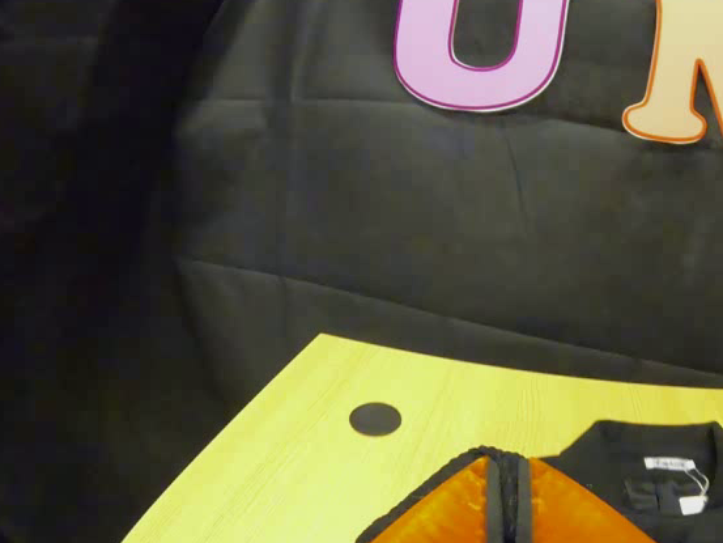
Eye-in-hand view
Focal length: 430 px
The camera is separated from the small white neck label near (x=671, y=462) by 0.250 metres.
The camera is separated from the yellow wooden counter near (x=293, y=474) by 0.308 metres.
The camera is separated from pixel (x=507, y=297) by 0.565 metres.
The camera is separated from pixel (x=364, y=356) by 0.469 metres.
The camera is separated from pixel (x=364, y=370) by 0.444 metres.
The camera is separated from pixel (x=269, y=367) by 0.780 metres.
